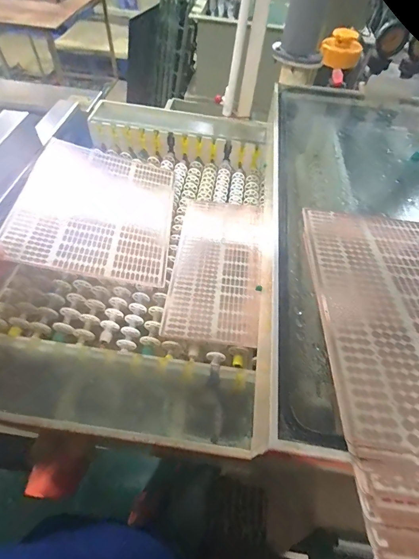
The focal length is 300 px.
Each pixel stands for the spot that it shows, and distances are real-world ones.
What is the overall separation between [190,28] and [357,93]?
4.394 ft

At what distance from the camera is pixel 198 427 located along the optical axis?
1.635ft

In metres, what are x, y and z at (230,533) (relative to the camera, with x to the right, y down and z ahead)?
(0.079, 0.964, 1.145)

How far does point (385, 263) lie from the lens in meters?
0.462

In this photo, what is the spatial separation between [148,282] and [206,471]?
1058 mm

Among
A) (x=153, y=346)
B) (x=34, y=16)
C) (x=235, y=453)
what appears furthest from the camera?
(x=34, y=16)

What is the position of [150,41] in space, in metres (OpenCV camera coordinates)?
(-0.359, -1.445, 1.835)

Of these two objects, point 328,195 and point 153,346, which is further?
point 328,195

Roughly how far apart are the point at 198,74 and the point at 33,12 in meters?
0.974

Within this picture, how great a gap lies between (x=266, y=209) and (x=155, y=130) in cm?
40.8

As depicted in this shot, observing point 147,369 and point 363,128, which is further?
point 363,128

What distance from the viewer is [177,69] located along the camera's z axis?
1849mm

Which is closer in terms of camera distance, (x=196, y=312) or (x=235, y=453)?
(x=235, y=453)

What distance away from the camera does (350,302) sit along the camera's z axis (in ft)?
1.328

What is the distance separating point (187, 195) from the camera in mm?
840

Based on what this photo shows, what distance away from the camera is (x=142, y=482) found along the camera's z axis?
1.136 meters

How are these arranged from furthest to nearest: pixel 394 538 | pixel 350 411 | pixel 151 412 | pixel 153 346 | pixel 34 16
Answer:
pixel 34 16 > pixel 153 346 > pixel 151 412 > pixel 350 411 > pixel 394 538

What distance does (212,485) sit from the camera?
1.264 metres

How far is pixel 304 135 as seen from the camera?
2.895 ft

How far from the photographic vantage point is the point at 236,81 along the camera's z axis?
35.28 inches

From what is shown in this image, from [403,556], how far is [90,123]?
1.071 m

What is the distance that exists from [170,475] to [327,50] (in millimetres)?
1715

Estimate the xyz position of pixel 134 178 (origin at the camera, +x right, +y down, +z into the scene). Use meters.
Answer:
(-0.203, -0.272, 0.815)
